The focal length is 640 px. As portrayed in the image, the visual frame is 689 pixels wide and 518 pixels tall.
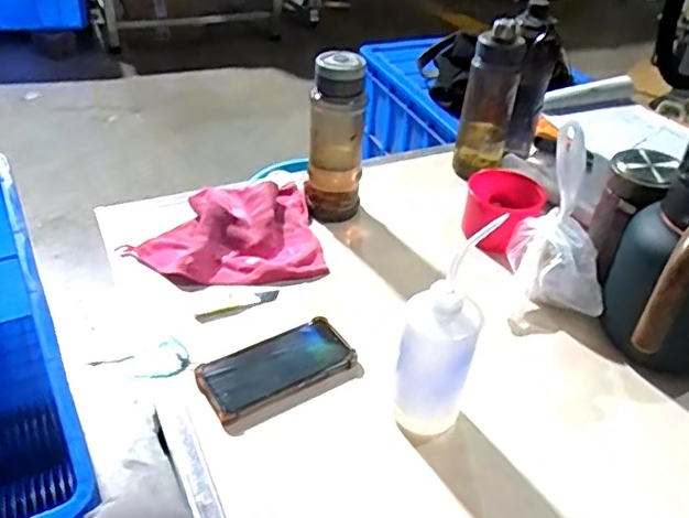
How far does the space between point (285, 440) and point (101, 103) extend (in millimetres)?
1890

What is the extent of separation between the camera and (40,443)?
928 mm

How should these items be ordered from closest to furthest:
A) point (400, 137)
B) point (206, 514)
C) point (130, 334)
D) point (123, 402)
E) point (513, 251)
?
point (206, 514) < point (513, 251) < point (123, 402) < point (130, 334) < point (400, 137)

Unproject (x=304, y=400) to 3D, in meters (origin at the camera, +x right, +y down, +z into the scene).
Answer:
(-0.041, 0.145, 0.657)

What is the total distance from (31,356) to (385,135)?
102.3 centimetres

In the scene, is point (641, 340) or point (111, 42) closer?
point (641, 340)

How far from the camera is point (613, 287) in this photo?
2.430 feet

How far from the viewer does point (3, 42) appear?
2446 millimetres

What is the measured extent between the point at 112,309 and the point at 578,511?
44.70 inches

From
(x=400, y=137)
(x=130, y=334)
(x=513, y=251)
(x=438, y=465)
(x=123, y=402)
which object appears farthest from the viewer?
(x=400, y=137)

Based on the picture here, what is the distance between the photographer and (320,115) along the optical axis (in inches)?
33.23

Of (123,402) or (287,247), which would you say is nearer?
(287,247)

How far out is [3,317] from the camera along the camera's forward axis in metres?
1.173

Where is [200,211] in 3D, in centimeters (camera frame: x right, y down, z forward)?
(-19.2, -6.4, 85.1)

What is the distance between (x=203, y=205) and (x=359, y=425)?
386 millimetres

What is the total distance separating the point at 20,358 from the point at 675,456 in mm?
1084

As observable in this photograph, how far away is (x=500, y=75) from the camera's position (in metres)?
0.931

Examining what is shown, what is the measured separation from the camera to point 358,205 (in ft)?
3.031

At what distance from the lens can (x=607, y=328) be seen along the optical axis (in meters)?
0.751

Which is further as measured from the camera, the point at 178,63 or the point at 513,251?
the point at 178,63

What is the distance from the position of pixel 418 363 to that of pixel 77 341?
101.4 centimetres

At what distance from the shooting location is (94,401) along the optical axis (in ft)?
4.061

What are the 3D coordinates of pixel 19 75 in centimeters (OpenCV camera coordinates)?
(-130.3, -73.4, 255.9)
